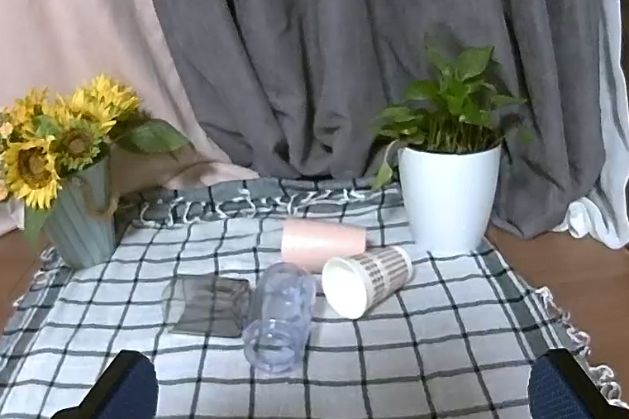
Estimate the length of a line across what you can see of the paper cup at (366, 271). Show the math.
True size ≈ 6.0 cm
Edge pixels: (362, 254), (374, 305)
Apparent size = √((374 - 362)² + (305 - 254)²) = 52 px
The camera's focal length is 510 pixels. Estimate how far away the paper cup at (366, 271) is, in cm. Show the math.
Distance = focal length × true size / apparent size = 510 × 6.0 / 52 = 58.8 cm
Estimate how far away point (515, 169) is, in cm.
73.2
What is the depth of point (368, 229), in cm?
77.0
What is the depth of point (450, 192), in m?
0.640
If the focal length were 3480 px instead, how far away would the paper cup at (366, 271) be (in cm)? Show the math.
Distance = focal length × true size / apparent size = 3480 × 6.0 / 52 = 401.5 cm
